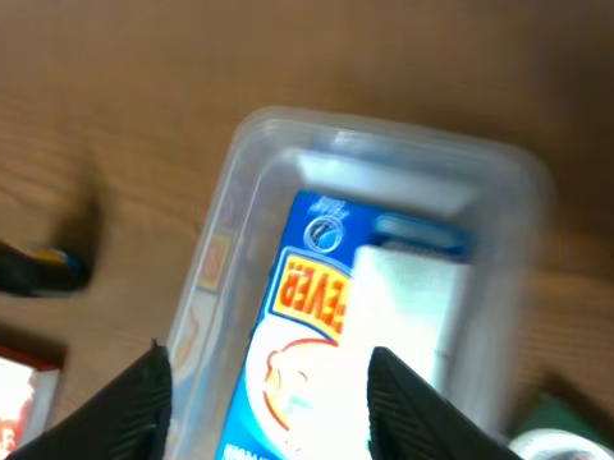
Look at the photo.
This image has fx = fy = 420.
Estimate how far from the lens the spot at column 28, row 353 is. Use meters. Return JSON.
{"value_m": 0.300}
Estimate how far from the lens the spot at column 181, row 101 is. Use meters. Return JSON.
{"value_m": 0.315}
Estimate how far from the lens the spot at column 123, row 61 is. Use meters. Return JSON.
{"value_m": 0.331}
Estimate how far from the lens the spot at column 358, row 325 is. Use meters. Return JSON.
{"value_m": 0.210}
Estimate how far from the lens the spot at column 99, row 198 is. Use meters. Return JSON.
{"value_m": 0.313}
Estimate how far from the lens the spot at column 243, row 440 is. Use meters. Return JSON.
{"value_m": 0.228}
